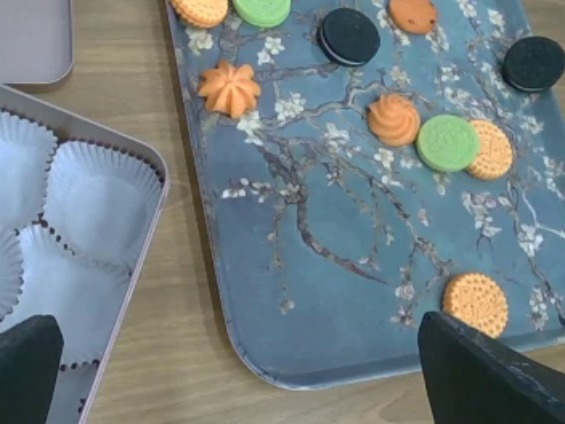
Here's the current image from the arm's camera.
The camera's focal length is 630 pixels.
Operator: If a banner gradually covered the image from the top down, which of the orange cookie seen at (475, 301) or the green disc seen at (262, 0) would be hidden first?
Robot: the green disc
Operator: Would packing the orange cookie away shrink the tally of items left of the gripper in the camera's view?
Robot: no
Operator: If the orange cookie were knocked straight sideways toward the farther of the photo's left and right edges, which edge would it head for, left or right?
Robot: left
